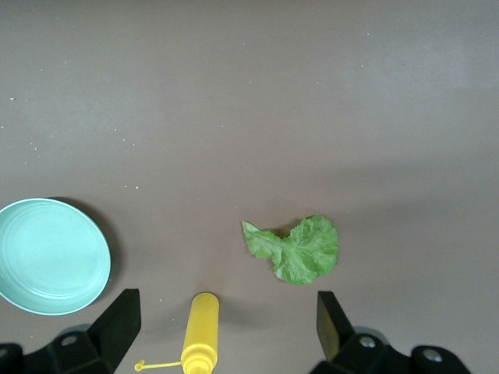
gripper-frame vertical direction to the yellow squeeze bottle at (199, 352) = down
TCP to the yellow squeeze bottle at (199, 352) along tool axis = 0.206 m
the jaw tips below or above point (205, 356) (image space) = above
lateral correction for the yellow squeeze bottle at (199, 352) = left
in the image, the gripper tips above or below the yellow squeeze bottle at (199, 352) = above
